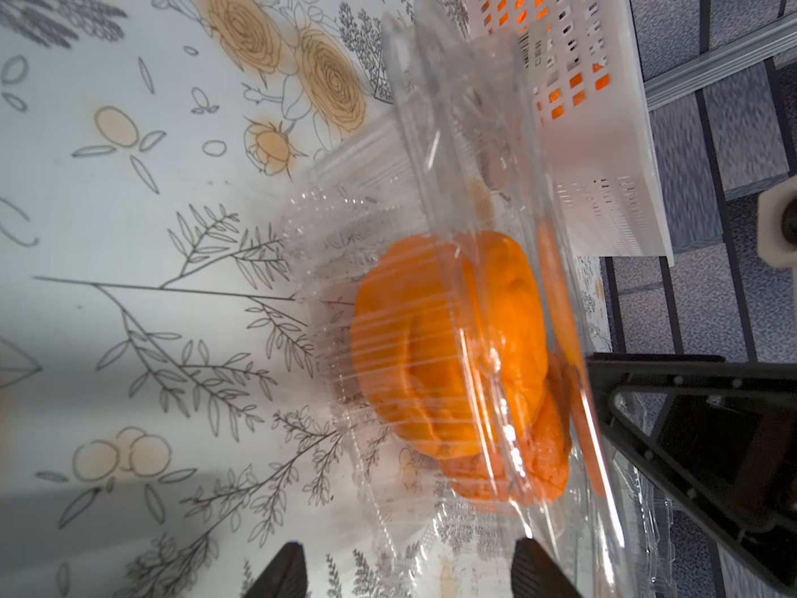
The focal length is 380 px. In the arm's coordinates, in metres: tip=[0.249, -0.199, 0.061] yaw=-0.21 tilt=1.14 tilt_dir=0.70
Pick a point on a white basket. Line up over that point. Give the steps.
White basket: at (583, 67)
Spot straight below the gripper: (294, 540)
Gap right in the picture ~ 0.097 m
Gap up in the picture ~ 0.219 m
Picture right, in the arm's axes = (cos(yaw), sin(yaw)) = (cos(-0.21), sin(-0.21)) = (0.978, -0.208)
Picture up, in the arm's axes = (-sin(yaw), cos(yaw)) = (0.208, 0.978)
Move = gap right * picture right + gap up * picture up = 0.097 * (0.978, -0.208) + 0.219 * (0.208, 0.978) = (0.140, 0.194) m
Target = tip + move = (0.249, -0.199) + (0.140, 0.194) = (0.389, -0.005) m
Length of the move = sqrt(0.140**2 + 0.194**2) = 0.239 m
Lined up before moving (within 0.02 m)? 0.239 >= 0.02, so no
